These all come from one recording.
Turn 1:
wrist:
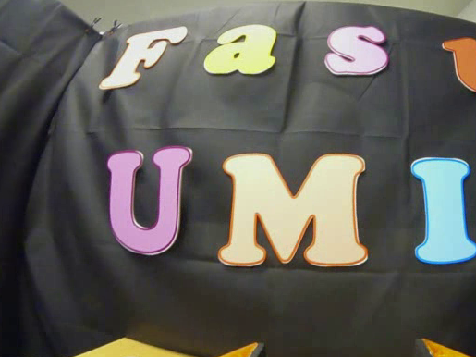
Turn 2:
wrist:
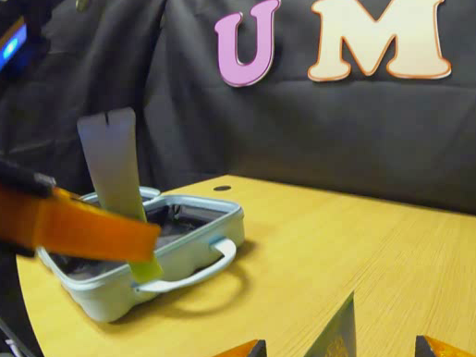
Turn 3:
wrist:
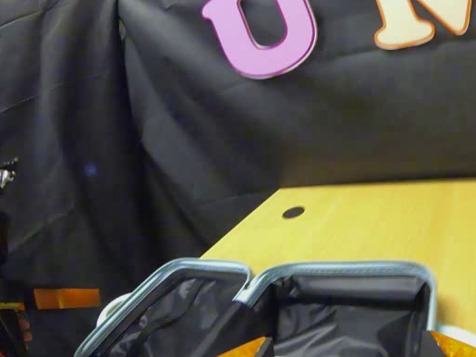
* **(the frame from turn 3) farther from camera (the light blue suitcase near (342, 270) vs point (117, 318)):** point (117, 318)
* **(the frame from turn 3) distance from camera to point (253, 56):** 0.65m
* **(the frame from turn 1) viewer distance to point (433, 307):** 0.55m
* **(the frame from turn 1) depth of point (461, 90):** 0.68m
